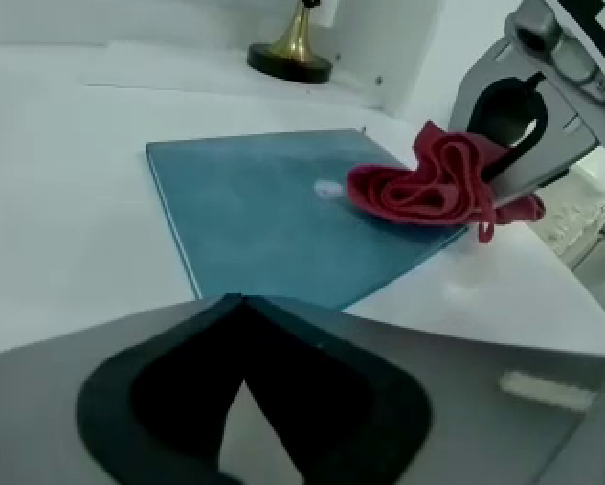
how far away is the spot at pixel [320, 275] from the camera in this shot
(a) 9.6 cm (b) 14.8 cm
b
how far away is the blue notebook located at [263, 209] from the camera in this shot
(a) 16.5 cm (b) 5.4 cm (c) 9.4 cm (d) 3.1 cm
a
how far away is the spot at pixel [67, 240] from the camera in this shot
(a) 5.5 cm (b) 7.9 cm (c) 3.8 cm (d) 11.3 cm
d
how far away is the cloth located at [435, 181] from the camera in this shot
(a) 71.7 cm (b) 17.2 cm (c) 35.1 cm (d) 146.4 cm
b
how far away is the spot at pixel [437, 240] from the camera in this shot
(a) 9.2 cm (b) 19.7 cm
b
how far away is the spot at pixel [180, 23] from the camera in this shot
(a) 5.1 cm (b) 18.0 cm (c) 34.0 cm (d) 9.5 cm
c
